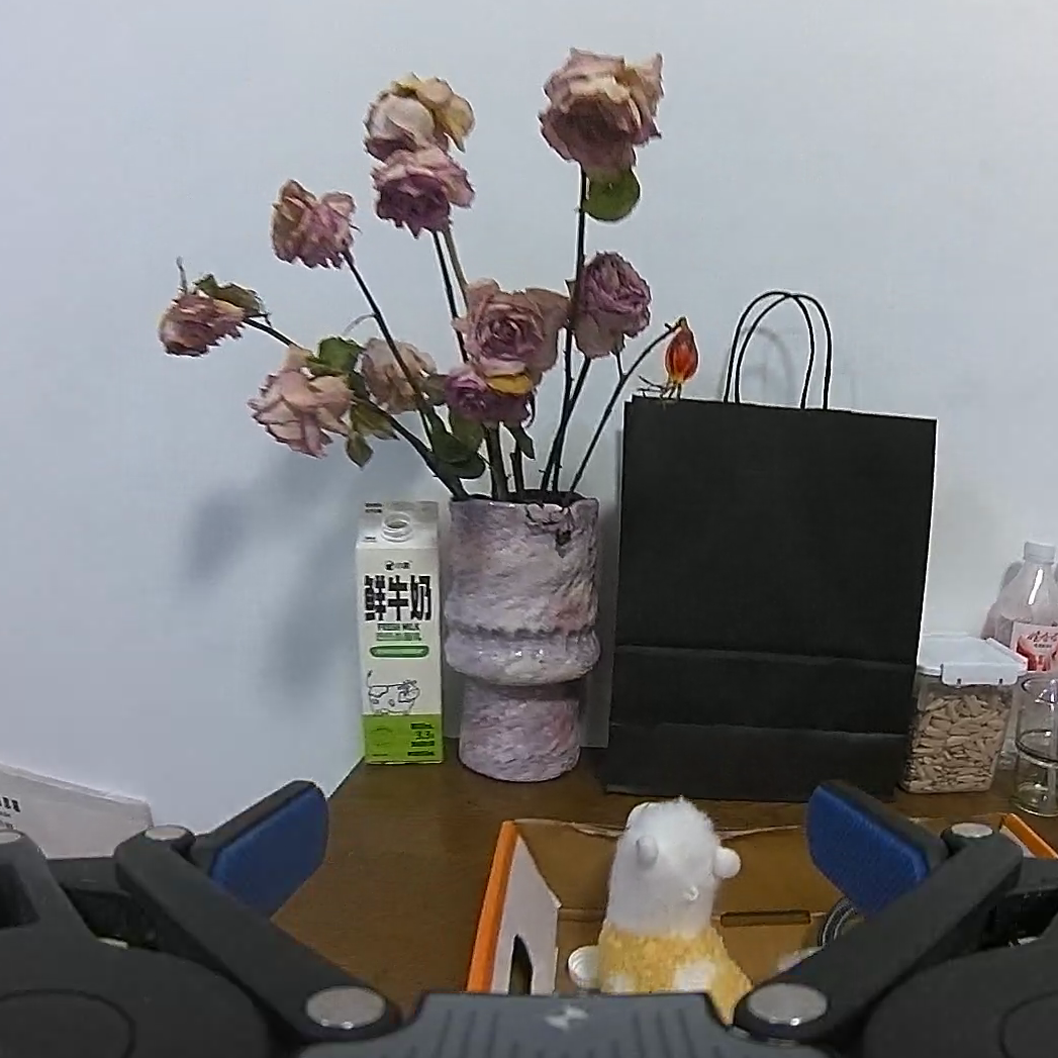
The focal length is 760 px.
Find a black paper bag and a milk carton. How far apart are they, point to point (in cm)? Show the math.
Black paper bag: at (774, 533), depth ≈ 58.6 cm
Milk carton: at (398, 547), depth ≈ 63.2 cm
Difference in the image plane ≈ 30.9 cm
Depth difference = 63.2 − 58.6 = 4.6 cm
Total distance = √(difference in the image plane² + depth difference²) = √(30.9² + 4.6²) = 31.2 cm
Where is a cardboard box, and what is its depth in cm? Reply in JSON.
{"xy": [550, 870], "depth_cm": 44.1}
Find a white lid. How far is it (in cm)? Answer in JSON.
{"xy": [965, 660], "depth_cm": 60.1}
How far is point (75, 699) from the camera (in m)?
0.819
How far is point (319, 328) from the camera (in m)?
0.695
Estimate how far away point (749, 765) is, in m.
0.617
